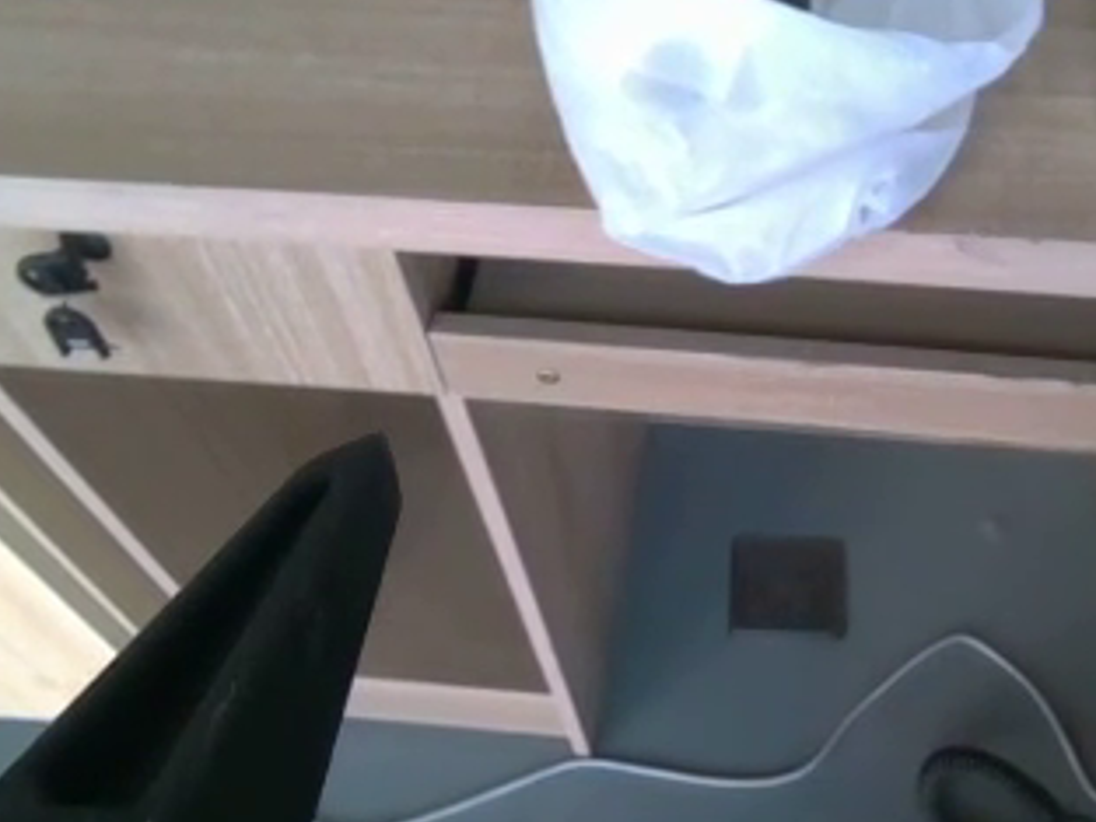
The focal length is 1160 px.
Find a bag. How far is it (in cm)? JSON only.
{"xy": [768, 120], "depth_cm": 39.4}
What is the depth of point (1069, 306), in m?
0.538
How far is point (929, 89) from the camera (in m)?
0.421
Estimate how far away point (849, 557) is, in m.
1.178
